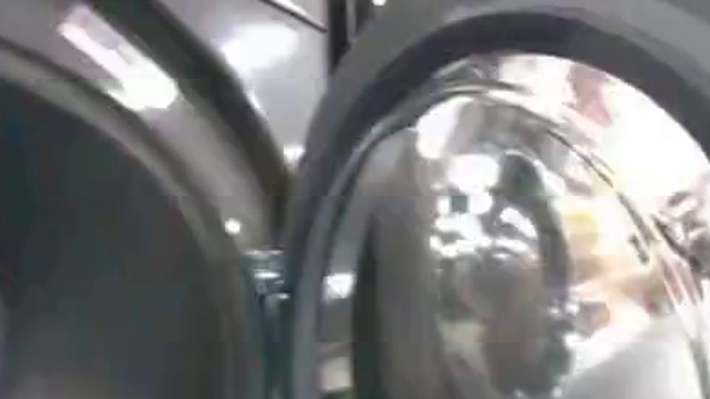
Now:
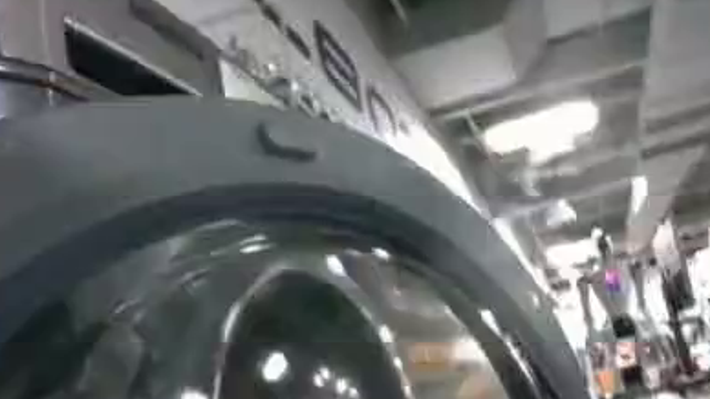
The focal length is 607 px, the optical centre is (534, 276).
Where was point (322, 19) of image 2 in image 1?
out of view
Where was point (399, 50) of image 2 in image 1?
out of view
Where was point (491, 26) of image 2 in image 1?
out of view
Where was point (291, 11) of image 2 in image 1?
out of view
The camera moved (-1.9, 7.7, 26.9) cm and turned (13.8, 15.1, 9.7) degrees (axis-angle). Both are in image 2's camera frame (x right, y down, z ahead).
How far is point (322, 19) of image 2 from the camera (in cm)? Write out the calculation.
In image 1: out of view, so can't triangulate
Estimated depth ~ 355.2 cm
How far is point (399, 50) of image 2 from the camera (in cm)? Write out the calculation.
In image 1: out of view, so can't triangulate
Estimated depth ~ 494.5 cm
